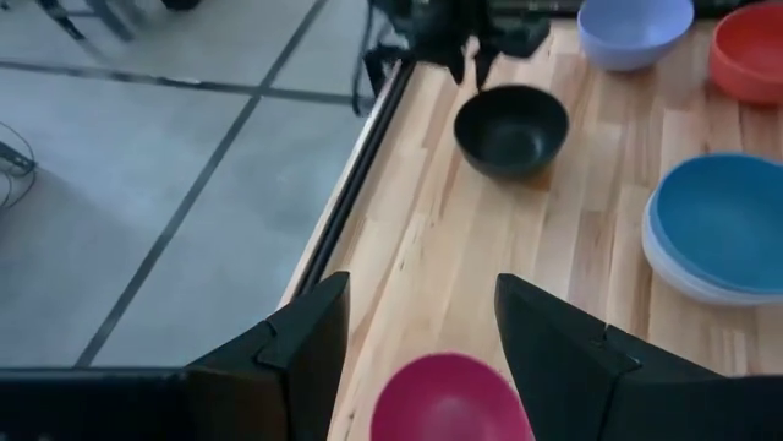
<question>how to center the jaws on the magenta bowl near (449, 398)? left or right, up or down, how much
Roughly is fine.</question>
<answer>right by 5 cm, then down by 26 cm</answer>
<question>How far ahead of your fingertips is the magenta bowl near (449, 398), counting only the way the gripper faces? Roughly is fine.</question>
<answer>23 cm</answer>
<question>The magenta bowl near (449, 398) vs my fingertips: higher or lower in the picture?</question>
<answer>lower</answer>
